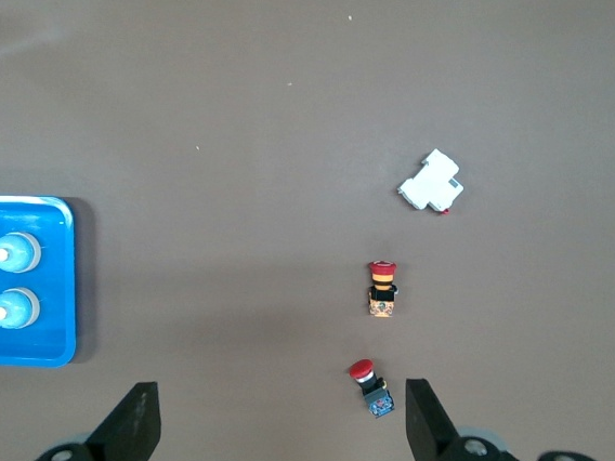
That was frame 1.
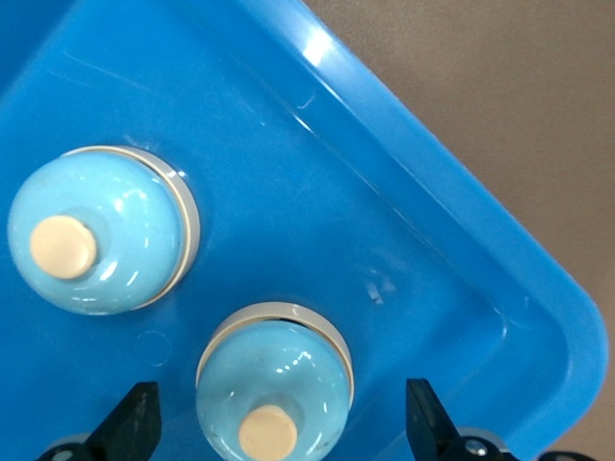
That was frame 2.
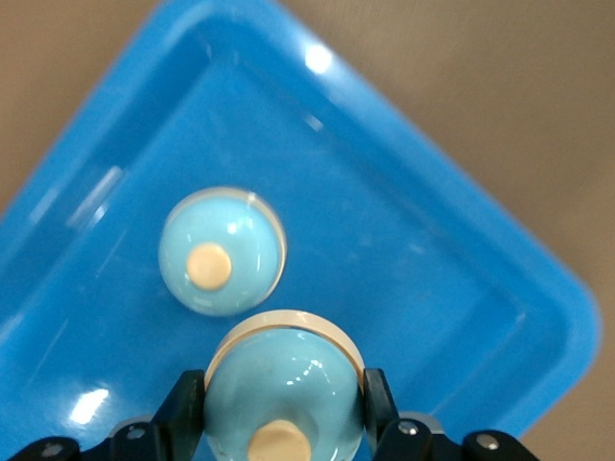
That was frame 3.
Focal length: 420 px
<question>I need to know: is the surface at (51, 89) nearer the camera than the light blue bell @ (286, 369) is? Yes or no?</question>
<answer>no</answer>
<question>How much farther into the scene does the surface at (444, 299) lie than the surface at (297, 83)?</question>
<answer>3.2 cm</answer>
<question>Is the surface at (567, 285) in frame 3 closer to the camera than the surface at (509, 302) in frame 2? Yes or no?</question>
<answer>no</answer>
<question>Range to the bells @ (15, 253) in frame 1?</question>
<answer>62.6 cm</answer>
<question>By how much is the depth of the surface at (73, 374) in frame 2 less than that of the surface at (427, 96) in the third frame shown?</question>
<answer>3.3 cm</answer>
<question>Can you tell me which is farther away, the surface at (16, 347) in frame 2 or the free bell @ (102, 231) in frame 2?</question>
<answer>the surface at (16, 347) in frame 2</answer>
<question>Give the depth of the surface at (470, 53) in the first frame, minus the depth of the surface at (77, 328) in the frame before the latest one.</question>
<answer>41.9 cm</answer>
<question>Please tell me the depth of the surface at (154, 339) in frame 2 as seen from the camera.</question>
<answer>17.9 cm</answer>
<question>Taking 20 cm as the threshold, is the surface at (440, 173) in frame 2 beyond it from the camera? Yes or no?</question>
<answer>no</answer>
